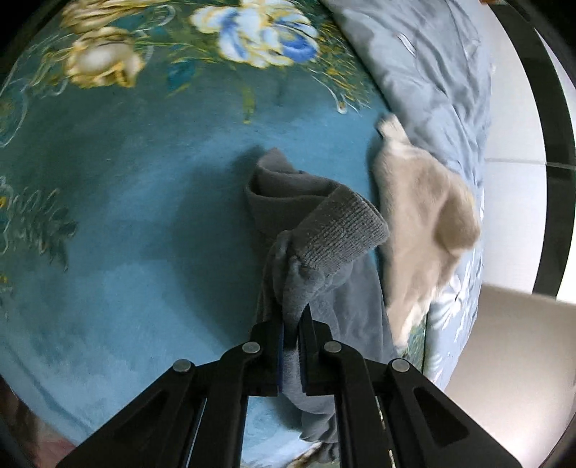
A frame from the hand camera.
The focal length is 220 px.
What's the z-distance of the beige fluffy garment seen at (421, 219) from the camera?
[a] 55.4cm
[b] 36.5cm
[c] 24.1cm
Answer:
b
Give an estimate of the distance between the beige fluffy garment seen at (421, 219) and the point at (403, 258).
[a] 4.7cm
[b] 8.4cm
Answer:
b
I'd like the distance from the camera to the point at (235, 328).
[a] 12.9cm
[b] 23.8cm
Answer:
b
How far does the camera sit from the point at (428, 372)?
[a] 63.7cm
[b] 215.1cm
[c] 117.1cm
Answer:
a
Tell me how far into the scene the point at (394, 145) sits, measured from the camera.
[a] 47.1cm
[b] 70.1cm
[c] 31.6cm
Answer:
c
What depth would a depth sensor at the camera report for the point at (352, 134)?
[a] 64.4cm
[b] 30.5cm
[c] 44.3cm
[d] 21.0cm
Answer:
b
